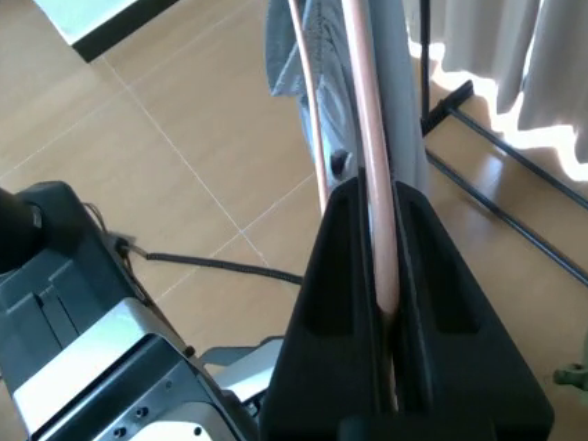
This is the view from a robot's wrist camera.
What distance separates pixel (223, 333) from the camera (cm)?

118

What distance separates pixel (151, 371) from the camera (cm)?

45

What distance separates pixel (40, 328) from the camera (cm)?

48

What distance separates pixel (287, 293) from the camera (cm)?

117

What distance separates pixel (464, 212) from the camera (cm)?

110

